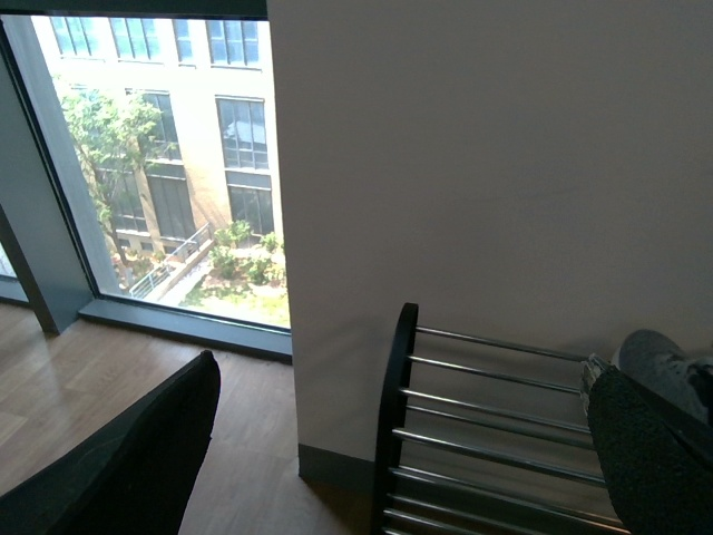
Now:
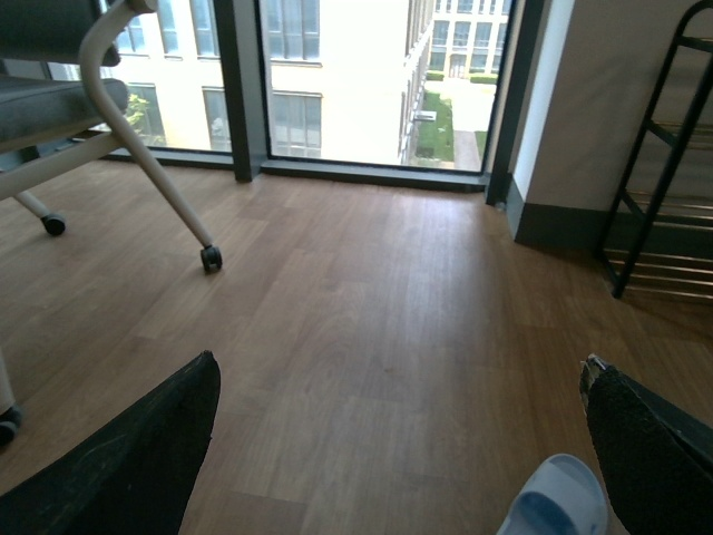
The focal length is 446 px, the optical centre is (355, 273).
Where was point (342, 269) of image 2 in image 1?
hidden
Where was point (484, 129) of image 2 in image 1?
hidden
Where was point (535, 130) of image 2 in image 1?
hidden
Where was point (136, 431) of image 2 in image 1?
on the gripper
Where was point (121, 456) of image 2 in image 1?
on the gripper
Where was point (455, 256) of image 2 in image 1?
hidden
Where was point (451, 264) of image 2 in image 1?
hidden
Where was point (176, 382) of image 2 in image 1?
on the gripper
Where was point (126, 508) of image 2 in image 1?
on the gripper
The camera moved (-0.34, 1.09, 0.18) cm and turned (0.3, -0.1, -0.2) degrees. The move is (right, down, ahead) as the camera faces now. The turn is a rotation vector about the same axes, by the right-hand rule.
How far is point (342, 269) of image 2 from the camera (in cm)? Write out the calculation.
Match in image 1: hidden, so can't triangulate
Estimated depth ~ 103.1 cm
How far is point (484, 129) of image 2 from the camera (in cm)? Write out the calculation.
Match in image 1: hidden, so can't triangulate
Estimated depth ~ 153.2 cm
